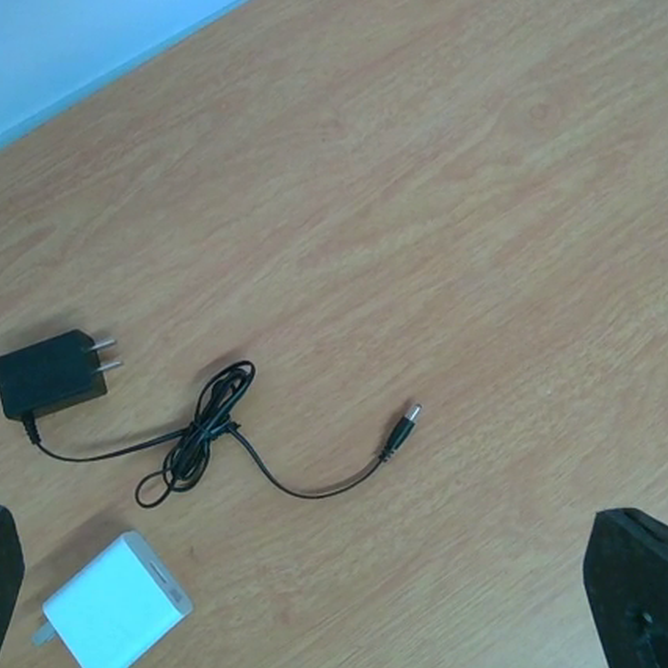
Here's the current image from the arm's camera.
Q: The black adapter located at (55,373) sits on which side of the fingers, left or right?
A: Left.
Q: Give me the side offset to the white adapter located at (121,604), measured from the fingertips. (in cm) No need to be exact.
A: Left 9 centimeters.
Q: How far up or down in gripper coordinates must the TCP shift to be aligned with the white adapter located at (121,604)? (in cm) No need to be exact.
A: Down 17 centimeters.
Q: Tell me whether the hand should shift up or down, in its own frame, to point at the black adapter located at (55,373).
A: Down.
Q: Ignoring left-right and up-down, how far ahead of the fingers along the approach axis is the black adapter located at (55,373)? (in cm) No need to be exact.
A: Approximately 20 centimeters.
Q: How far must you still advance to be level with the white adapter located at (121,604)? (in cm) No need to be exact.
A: Approximately 13 centimeters.
